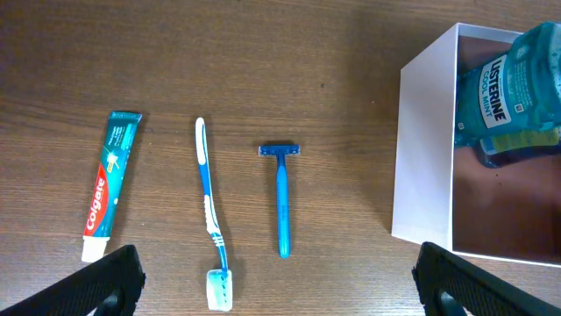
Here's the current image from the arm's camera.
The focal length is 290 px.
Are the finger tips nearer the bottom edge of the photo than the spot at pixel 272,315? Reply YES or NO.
NO.
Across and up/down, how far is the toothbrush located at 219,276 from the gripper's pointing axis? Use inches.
Left: 2.3 in and down: 5.9 in.
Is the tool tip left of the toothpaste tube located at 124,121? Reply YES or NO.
NO.
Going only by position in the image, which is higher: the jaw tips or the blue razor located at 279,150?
The blue razor located at 279,150.
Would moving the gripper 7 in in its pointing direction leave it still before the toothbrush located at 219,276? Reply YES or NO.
NO.
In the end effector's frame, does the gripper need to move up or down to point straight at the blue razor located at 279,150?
Down.
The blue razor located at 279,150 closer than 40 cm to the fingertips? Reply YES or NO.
YES.
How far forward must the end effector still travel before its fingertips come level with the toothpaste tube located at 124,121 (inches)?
7.9 in.
